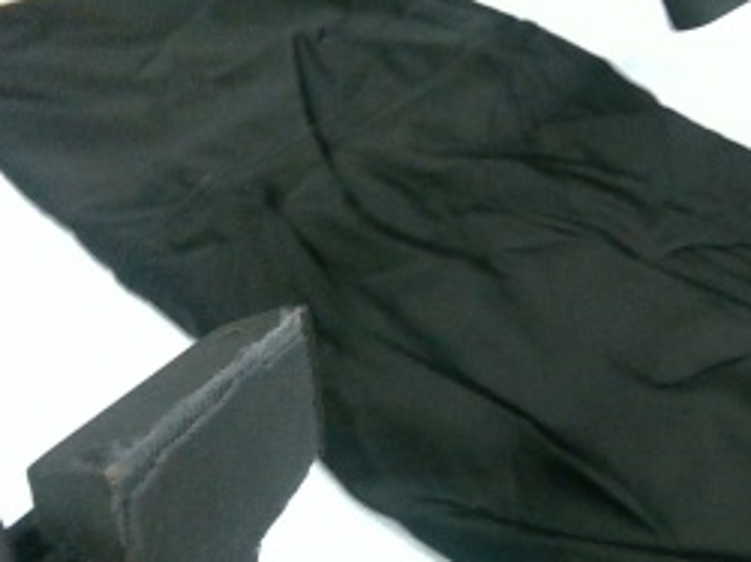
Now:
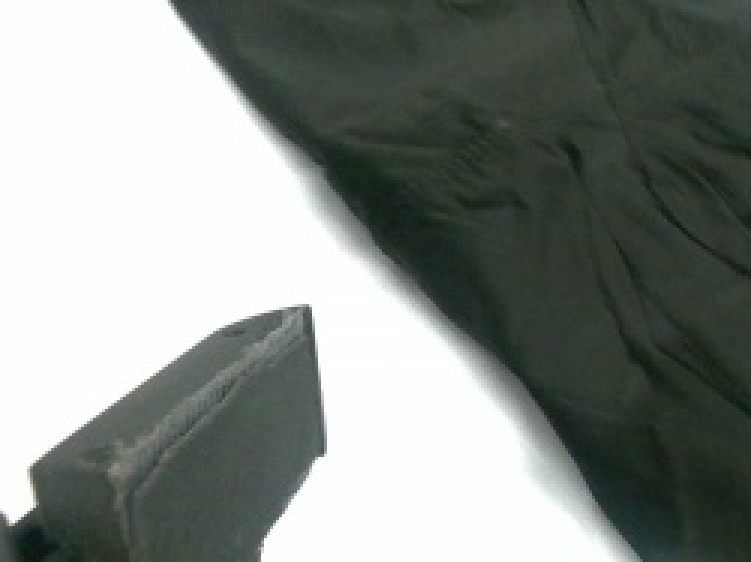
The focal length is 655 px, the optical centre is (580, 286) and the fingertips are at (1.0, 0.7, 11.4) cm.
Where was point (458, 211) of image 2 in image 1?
[169, 254]
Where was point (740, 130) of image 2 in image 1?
[468, 134]
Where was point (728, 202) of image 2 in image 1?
[442, 200]
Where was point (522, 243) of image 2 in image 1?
[223, 268]
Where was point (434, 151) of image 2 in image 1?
[154, 211]
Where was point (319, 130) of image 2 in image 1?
[66, 213]
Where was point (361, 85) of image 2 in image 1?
[110, 168]
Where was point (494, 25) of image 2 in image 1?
[237, 91]
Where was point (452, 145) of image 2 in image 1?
[168, 203]
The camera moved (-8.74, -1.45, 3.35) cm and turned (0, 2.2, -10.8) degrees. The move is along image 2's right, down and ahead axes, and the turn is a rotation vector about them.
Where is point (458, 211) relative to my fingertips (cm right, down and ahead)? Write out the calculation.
In image 1: (169, 254)
Lens distortion: small
Without the rotation = (169, 254) rotated by (0, -2.2, 10.8) degrees = (147, 172)
Parallax in x = 147 - 458 = -311 px
Pixels from centre = 147 - 580 = -433 px
Depth = (focal length * move right - pixels from centre * move ahead) / parallax = (655 * (-8.74) - (-433) * 3.35) / (-311) = (-5724.7 - (-1450.55)) / (-311) = -4274.15 / (-311) = 13.7 cm
Right of the camera = (x - centre x) * depth / focal length = (458 - 580) * 13.7 / 655 = -2.6 cm
Down from the camera = (y - centre y) * depth / focal length = (211 - 286) * 13.7 / 655 = -1.6 cm
Offset = (right, down, depth) - fingertips = (-2.6, -1.6, 13.7) - (1.0, 0.7, 11.4) = (-3.6, -2.3, 2.3) cm
If I closed now, would that point be between the fingertips? no
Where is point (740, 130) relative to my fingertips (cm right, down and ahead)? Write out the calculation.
In image 1: (468, 134)
Lens distortion: small
Without the rotation = (468, 134) rotated by (0, -2.2, 10.8) degrees = (473, 112)
Parallax in x = 473 - 740 = -267 px
Pixels from centre = 473 - 580 = -107 px
Depth = (focal length * move right - pixels from centre * move ahead) / parallax = (655 * (-8.74) - (-107) * 3.35) / (-267) = (-5724.7 - (-358.45)) / (-267) = -5366.25 / (-267) = 20.1 cm
Right of the camera = (x - centre x) * depth / focal length = (740 - 580) * 20.1 / 655 = 4.9 cm
Down from the camera = (y - centre y) * depth / focal length = (130 - 286) * 20.1 / 655 = -4.8 cm
Offset = (right, down, depth) - fingertips = (4.9, -4.8, 20.1) - (1.0, 0.7, 11.4) = (3.9, -5.5, 8.7) cm
If I closed now, would that point be between the fingertips? no
